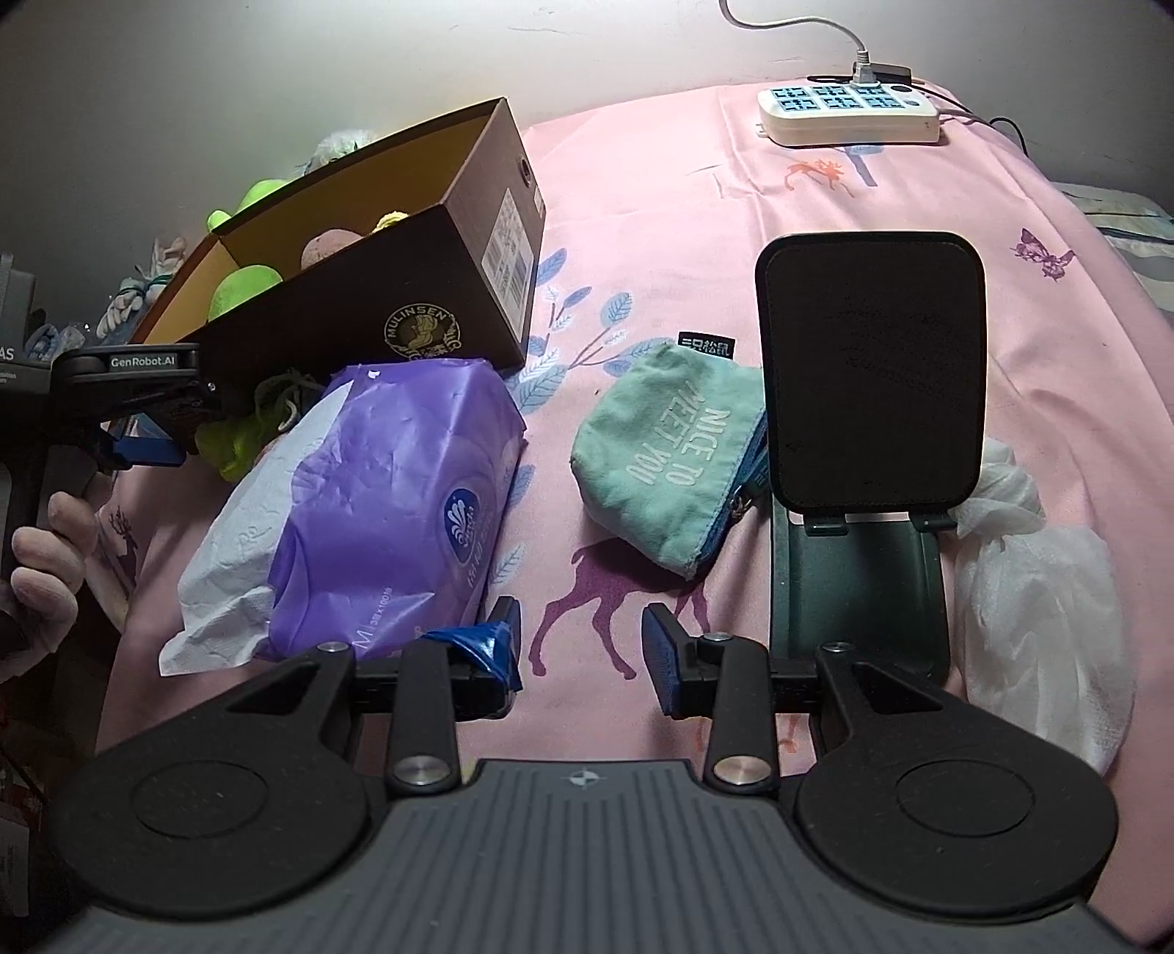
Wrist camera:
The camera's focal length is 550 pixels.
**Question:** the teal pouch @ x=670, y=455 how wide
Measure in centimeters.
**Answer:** 7.9 cm.

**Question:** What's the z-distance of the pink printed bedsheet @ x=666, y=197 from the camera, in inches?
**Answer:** 15.0 in.

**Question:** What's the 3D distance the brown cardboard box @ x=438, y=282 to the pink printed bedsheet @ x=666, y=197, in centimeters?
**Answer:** 21.9 cm.

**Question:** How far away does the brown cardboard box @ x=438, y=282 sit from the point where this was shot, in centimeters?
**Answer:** 25.9 cm.

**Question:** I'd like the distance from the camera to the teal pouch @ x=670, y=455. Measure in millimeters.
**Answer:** 233 mm.

